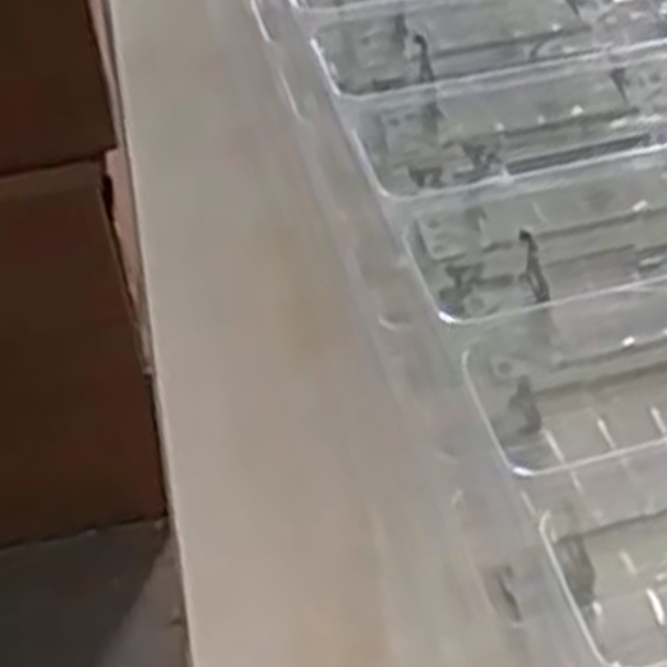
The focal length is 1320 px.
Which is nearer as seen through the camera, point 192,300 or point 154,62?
point 192,300

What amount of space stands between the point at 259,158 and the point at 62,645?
828mm

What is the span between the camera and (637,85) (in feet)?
1.458

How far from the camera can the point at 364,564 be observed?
1.222 feet

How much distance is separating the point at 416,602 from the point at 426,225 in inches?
4.48

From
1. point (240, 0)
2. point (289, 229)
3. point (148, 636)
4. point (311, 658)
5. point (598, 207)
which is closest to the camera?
point (311, 658)

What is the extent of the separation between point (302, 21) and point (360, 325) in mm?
109

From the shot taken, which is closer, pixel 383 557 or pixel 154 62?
pixel 383 557

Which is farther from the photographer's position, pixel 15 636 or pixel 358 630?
pixel 15 636

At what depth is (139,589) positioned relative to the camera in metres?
1.167

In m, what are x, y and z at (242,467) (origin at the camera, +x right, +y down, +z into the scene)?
(-0.029, 0.042, 0.428)

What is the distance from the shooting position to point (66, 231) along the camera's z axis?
95.0 cm

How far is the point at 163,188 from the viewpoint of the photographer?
1.697ft

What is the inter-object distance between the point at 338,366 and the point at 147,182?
0.466 feet

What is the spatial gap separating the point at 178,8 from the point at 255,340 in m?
0.196

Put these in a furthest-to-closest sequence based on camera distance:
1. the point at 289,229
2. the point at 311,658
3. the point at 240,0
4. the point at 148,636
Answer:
the point at 148,636
the point at 240,0
the point at 289,229
the point at 311,658

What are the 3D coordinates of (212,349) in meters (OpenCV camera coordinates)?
(-0.041, 0.005, 0.461)

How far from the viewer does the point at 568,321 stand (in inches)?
14.27

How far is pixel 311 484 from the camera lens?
0.407 m

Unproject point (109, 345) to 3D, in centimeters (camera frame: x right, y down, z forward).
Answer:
(-17.9, 0.9, 108.0)

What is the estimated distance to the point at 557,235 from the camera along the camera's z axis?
1.314 feet

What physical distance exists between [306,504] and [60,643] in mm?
862

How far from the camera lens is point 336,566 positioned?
14.81 inches
